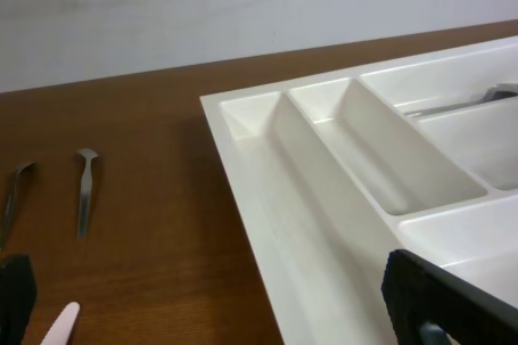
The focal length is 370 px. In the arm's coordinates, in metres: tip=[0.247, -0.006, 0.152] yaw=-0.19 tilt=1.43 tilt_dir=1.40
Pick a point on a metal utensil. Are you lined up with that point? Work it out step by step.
Metal utensil: pixel (88, 153)
Spot straight below the gripper: below the picture
Gap right in the picture ≈ -0.161 m
Gap up in the picture ≈ 0.287 m
Picture right, in the arm's axes = (cos(yaw), sin(yaw)) = (cos(-0.19), sin(-0.19)) = (0.982, -0.189)
Picture up, in the arm's axes = (-sin(yaw), cos(yaw)) = (0.189, 0.982)
Move = gap right * picture right + gap up * picture up = -0.161 * (0.982, -0.189) + 0.287 * (0.189, 0.982) = (-0.104, 0.312) m
Goal = tip + move = (0.247, -0.006) + (-0.104, 0.312) = (0.143, 0.306) m
Length of the move = sqrt((-0.104)^2 + 0.312^2) = 0.329 m
Lined up (within 0.02 m)? 0.329 >= 0.02, so no
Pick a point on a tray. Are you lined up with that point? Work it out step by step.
Tray: pixel (459, 170)
Spot straight below the gripper: below the picture
Gap right in the picture ≈ 0.178 m
Gap up in the picture ≈ 0.160 m
Picture right, in the arm's axes = (cos(yaw), sin(yaw)) = (cos(-0.19), sin(-0.19)) = (0.982, -0.189)
Picture up, in the arm's axes = (-sin(yaw), cos(yaw)) = (0.189, 0.982)
Move = gap right * picture right + gap up * picture up = 0.178 * (0.982, -0.189) + 0.160 * (0.189, 0.982) = (0.205, 0.123) m
Goal = tip + move = (0.247, -0.006) + (0.205, 0.123) = (0.452, 0.117) m
Length of the move = sqrt(0.205^2 + 0.123^2) = 0.239 m
Lined up (within 0.02 m)? 0.239 >= 0.02, so no
